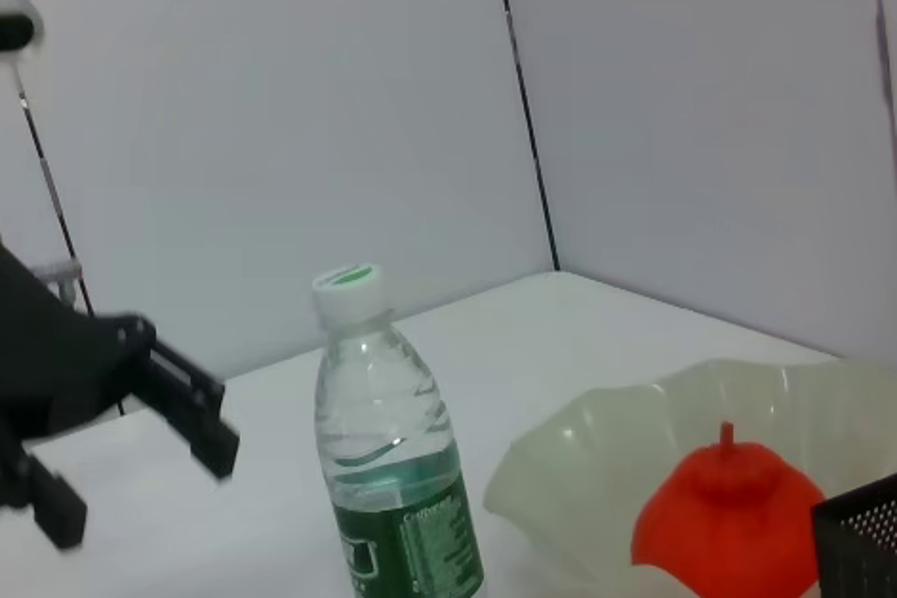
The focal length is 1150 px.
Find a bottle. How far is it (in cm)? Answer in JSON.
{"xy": [395, 490], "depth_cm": 48.3}
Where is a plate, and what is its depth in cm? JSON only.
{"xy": [576, 467], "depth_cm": 58.9}
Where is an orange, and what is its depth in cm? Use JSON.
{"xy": [720, 526], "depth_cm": 46.9}
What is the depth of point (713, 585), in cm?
45.7
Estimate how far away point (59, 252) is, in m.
0.892
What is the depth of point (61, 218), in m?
0.888
